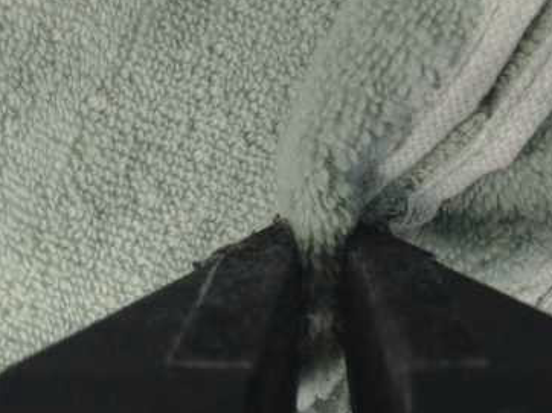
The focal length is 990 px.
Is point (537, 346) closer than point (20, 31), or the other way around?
point (537, 346)

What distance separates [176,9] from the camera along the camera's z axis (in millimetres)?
174

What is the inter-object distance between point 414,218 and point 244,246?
0.034 meters

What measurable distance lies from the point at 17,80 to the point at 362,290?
0.091m

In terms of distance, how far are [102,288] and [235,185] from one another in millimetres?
31

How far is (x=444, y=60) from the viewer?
150 mm

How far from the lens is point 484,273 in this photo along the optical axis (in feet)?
0.533

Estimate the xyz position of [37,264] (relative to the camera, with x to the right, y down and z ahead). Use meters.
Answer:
(-0.044, 0.011, 0.184)

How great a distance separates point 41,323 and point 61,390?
0.354ft

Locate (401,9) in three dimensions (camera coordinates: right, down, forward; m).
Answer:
(0.020, -0.031, 0.153)

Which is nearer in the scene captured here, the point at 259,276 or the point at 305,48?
the point at 259,276

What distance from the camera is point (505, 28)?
0.150m

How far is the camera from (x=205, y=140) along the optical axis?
0.179 metres

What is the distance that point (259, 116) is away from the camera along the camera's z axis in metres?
0.178

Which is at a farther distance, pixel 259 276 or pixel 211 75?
pixel 211 75

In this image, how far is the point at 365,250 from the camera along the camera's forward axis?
0.129 meters

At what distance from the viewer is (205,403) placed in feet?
0.267

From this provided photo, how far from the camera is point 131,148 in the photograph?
0.179 metres

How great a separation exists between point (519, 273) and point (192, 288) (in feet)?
0.233

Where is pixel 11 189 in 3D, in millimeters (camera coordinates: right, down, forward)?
(-48, -3, 183)

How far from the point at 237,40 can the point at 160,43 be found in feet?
0.044
